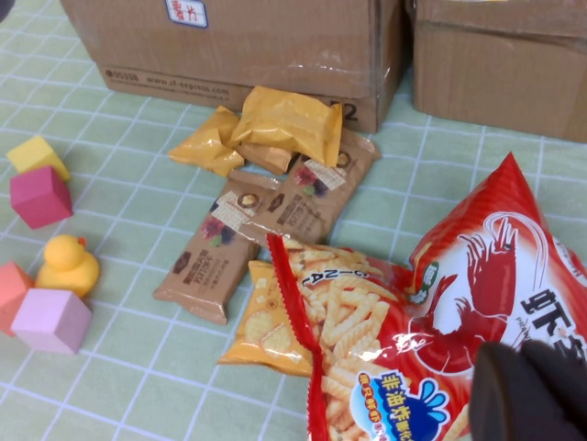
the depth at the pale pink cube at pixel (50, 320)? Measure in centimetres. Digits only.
39.3
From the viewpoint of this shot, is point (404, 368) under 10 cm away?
No
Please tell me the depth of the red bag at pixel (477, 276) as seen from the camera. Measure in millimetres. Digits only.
325
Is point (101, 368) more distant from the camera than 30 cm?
Yes
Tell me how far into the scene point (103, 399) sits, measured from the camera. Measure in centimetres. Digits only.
39.7
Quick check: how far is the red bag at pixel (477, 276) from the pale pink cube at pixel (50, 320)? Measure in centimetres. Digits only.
28.7
